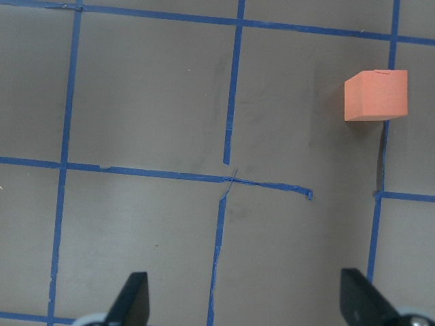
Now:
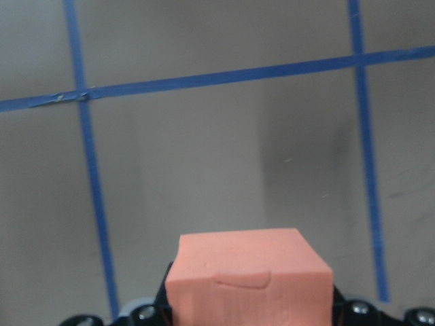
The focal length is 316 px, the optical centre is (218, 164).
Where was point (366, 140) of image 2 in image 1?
[233, 68]
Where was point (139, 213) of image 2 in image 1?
[96, 83]
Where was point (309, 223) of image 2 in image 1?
[194, 109]
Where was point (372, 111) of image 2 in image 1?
[240, 52]
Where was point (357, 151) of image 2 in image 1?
[228, 73]
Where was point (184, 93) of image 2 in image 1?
[138, 19]
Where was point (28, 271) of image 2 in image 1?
[19, 106]
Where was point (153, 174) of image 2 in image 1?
[110, 62]
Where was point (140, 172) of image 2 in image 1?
[102, 59]
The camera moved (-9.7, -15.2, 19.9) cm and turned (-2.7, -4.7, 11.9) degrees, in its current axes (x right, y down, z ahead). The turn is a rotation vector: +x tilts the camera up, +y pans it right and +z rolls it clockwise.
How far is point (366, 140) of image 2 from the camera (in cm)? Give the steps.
Same point in image 1: (233, 68)
Lens distortion: small
Corrected for the turn = (233, 68) rotated by (2.7, 4.7, -11.9) degrees = (237, 47)
Disparity in x = 237 − 366 = -129 px
Pixels from centre = 237 − 218 = 19 px
Depth = (focal length × move right − pixels from centre × move ahead) / disparity = (316 × (-9.7) − 19 × 19.9) / (-129) = (-3065.2 − 378.1) / (-129) = -3443.3 / (-129) = 26.7 cm
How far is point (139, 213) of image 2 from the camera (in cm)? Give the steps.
Same point in image 1: (96, 83)
Lens distortion: small
Corrected for the turn = (96, 83) rotated by (2.7, 4.7, -11.9) degrees = (108, 94)
Disparity in y = 94 − 213 = -119 px
Pixels from centre = 94 − 164 = -70 px
Depth = (focal length × move down − pixels from centre × move ahead) / disparity = (316 × (-15.2) − (-70) × 19.9) / (-119) = (-4803.2 − (-1393)) / (-119) = -3410.2 / (-119) = 28.7 cm
